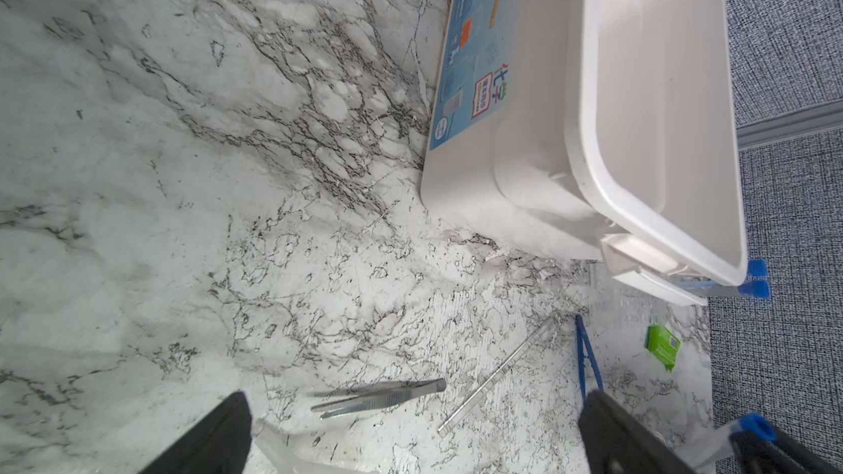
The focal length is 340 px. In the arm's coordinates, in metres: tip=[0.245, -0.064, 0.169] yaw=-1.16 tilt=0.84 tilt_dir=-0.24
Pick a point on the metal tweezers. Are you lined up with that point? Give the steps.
Metal tweezers: pixel (392, 396)
Where the gripper would land if lowered vertically: (273, 336)
Gap right in the image: about 0.092 m
Gap up in the image: about -0.050 m
Image right, in the arm's axes = (cos(yaw), sin(yaw)) = (cos(-1.16), sin(-1.16)) = (0.399, -0.917)
Image up, in the arm's axes = (-sin(yaw), cos(yaw)) = (0.917, 0.399)
Move = gap right * image right + gap up * image up = 0.092 * (0.399, -0.917) + (-0.050) * (0.917, 0.399) = (-0.009, -0.104) m
New position = tip + move = (0.245, -0.064) + (-0.009, -0.104) = (0.236, -0.168) m
Distance to move = sqrt((-0.009)^2 + (-0.104)^2) = 0.104 m
Lined up (within 0.02 m)? 0.104 >= 0.02, so no
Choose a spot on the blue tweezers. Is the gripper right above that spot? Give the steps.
Blue tweezers: pixel (579, 325)
Where the gripper would land if lowered vertically: (273, 336)
Gap right in the image: about 0.357 m
Gap up in the image: about -0.017 m, after correcting for the viewing angle (in raw pixels, the point is above the landing spot)
Image right, in the arm's axes = (cos(yaw), sin(yaw)) = (cos(-1.16), sin(-1.16)) = (0.399, -0.917)
Image up, in the arm's axes = (-sin(yaw), cos(yaw)) = (0.917, 0.399)
Move = gap right * image right + gap up * image up = 0.357 * (0.399, -0.917) + (-0.017) * (0.917, 0.399) = (0.127, -0.334) m
New position = tip + move = (0.245, -0.064) + (0.127, -0.334) = (0.372, -0.398) m
Distance to move = sqrt(0.127^2 + (-0.334)^2) = 0.357 m
Lined up (within 0.02 m)? 0.357 >= 0.02, so no
